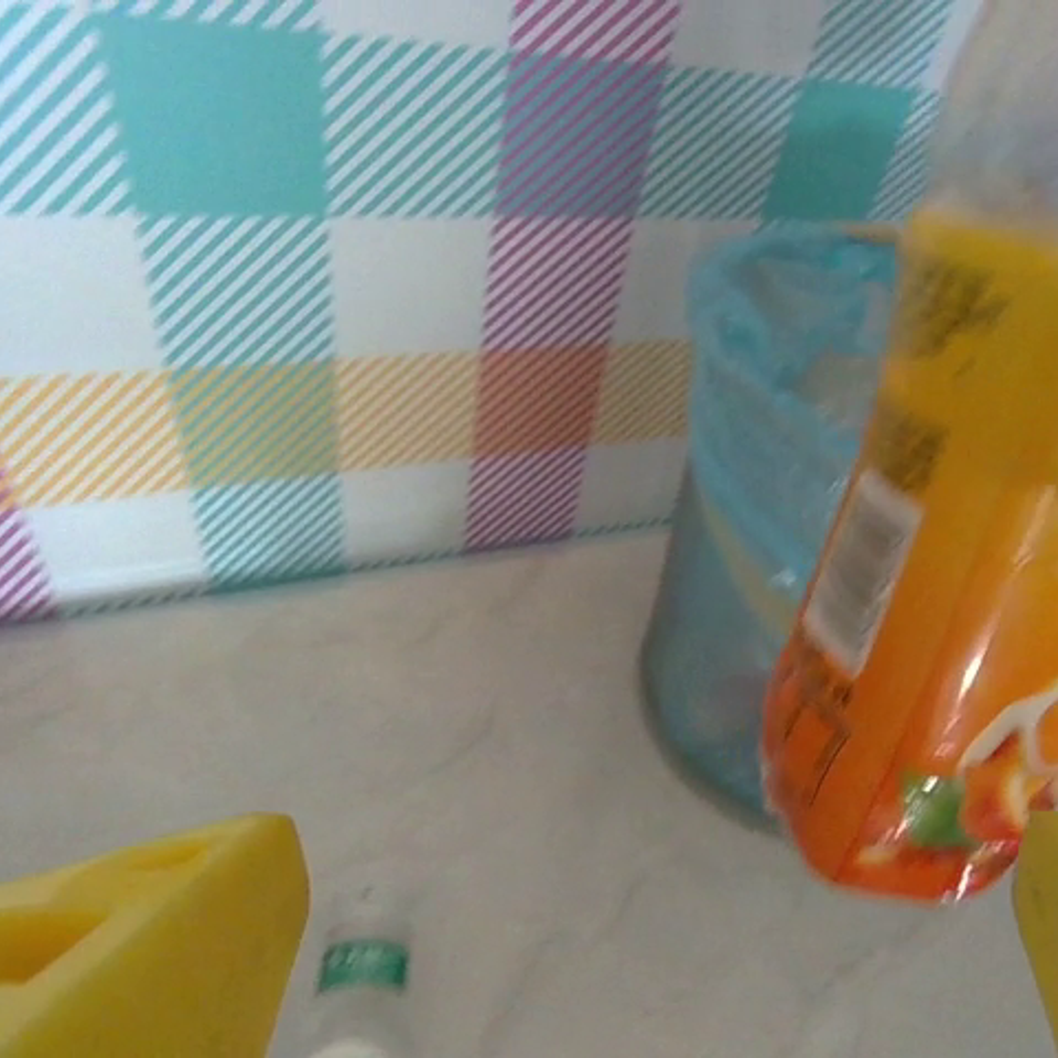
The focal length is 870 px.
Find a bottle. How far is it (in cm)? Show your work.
Location: (364, 970)
Endpoints: (320, 970), (408, 970)
Size in pixels = 408 - 320 = 88 px
Actual size ≈ 3.9 cm
Distance = focal length · actual size / size in pixels = 870 · 3.9 / 88 = 38.6 cm
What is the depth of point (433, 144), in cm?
43.7
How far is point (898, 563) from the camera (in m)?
0.15
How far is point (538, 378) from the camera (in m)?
0.57
